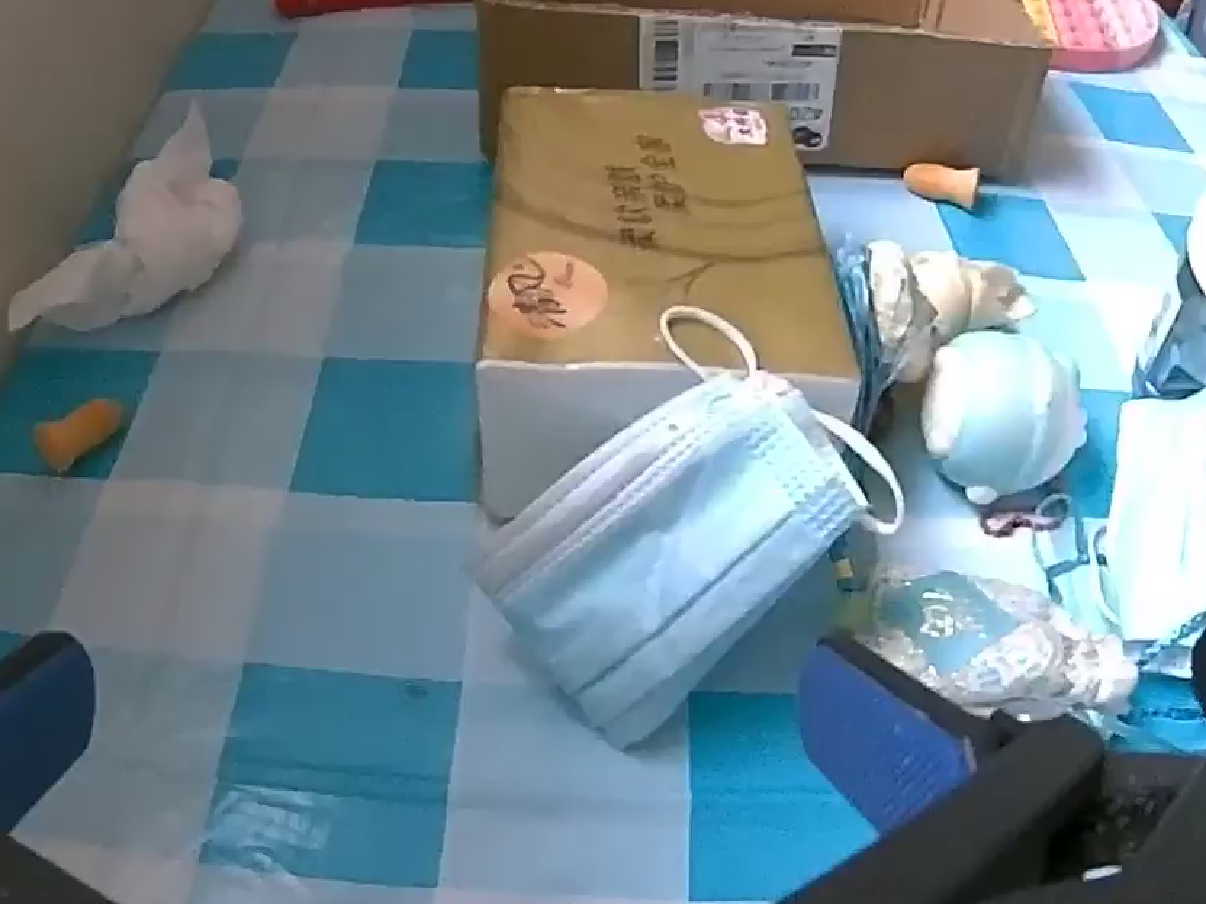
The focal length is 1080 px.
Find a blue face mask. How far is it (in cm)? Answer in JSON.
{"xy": [665, 543], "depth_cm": 23.2}
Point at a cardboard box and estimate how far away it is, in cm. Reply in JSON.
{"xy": [899, 52], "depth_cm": 36.3}
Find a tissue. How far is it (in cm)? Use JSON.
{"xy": [173, 215], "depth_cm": 35.8}
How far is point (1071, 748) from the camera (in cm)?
8.1
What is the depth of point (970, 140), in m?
0.388
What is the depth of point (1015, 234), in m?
0.380
